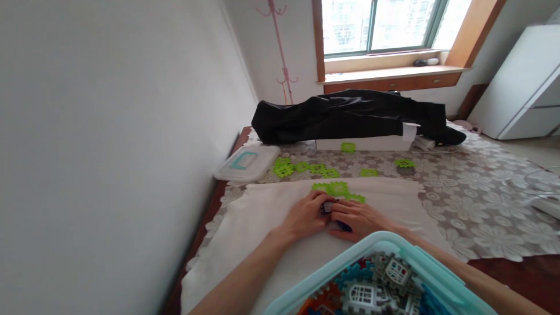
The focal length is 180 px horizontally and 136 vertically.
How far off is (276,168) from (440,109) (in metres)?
0.611

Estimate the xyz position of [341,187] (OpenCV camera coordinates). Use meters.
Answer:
(0.179, 0.115, 0.515)

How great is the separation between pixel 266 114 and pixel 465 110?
2780 mm

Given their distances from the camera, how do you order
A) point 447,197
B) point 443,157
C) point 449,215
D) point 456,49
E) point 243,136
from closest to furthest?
point 449,215 < point 447,197 < point 443,157 < point 243,136 < point 456,49

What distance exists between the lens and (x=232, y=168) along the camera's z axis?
70.9 centimetres

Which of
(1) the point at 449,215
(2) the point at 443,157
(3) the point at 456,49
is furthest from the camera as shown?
(3) the point at 456,49

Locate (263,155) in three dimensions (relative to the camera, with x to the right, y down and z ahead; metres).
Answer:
(-0.059, -0.010, 0.738)

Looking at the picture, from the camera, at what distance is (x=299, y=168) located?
638 mm

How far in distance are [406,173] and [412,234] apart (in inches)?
10.37

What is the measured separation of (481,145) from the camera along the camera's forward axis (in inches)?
22.76

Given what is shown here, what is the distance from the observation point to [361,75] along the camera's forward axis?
186.7 centimetres

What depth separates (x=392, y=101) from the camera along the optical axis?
60.1cm

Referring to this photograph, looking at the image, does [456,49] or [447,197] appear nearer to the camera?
[447,197]

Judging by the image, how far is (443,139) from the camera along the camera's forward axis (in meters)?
0.543

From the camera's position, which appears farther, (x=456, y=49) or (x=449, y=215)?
(x=456, y=49)

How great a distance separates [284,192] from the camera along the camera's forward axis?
0.539 m

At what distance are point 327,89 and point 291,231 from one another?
1918 mm

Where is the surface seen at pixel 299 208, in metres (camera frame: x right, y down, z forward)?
(0.044, 0.153, 0.419)

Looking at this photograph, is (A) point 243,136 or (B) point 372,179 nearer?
(B) point 372,179

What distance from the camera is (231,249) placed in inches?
16.88

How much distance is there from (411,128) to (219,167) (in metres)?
0.683

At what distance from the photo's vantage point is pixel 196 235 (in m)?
0.509

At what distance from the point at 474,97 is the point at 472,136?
83.09 inches
